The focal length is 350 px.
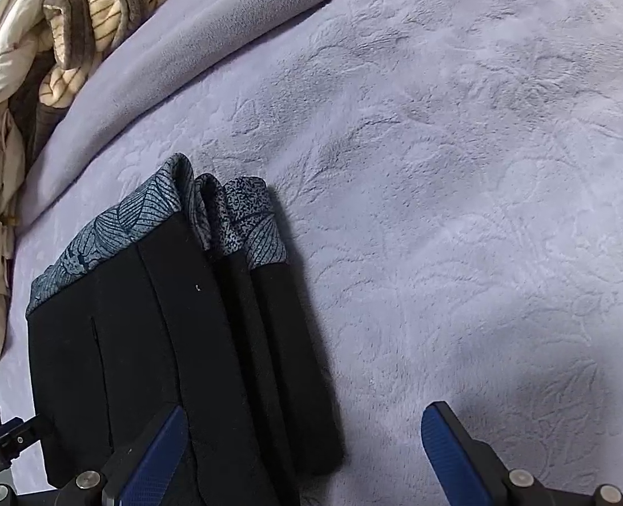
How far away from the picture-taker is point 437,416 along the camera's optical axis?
3.84 inches

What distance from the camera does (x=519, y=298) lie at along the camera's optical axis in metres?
0.132

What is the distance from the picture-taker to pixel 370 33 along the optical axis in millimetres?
181

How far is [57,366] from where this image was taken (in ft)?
0.710

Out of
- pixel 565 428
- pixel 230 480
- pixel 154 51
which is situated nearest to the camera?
pixel 565 428

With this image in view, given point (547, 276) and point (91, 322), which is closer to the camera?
point (547, 276)

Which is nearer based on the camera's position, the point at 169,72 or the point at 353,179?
the point at 353,179

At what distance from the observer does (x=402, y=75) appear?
17.1 centimetres

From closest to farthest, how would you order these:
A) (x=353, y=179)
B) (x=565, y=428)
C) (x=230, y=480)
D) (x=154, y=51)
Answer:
(x=565, y=428) → (x=230, y=480) → (x=353, y=179) → (x=154, y=51)

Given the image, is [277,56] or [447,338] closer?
[447,338]

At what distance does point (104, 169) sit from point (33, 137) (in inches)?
8.89

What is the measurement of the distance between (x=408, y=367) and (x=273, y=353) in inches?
2.52

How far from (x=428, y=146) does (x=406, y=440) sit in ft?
0.461

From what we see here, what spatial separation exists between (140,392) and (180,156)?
129 millimetres

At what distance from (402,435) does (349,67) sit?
19.9 centimetres

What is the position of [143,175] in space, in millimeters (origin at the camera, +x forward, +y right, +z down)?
(255, -132, -66)

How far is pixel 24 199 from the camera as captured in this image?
37.8 centimetres

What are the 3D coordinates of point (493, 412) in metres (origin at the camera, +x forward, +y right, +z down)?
(0.128, 0.081, 0.066)

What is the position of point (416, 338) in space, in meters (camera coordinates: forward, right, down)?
(0.150, 0.047, 0.037)

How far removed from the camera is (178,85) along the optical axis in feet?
0.829

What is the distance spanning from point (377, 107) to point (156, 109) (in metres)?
0.197

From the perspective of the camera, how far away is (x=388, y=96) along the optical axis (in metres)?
0.173

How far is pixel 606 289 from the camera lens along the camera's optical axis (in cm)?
11.4
